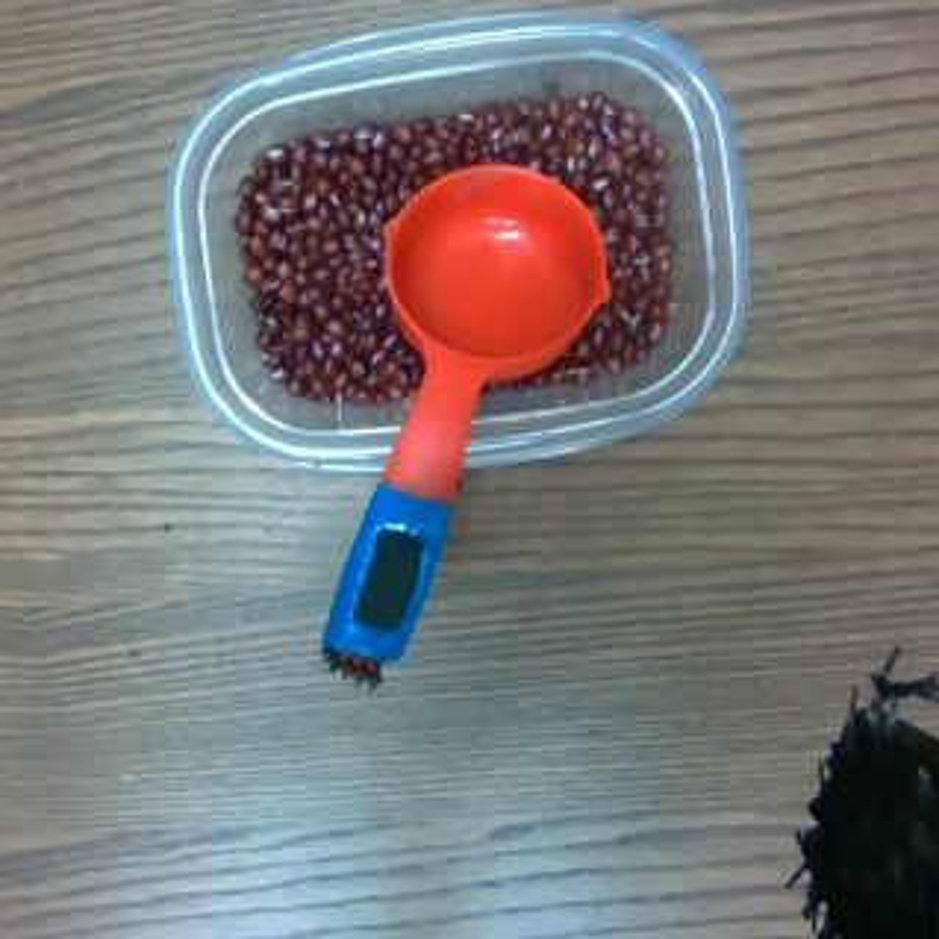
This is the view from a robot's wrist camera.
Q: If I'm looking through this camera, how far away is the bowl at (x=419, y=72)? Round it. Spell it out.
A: Twenty-seven centimetres.
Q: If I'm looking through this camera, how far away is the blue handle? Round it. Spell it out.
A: Twenty-six centimetres.
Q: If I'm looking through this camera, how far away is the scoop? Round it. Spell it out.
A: Twenty-nine centimetres.
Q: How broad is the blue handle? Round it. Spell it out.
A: Two centimetres.
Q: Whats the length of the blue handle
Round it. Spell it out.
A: Four centimetres.
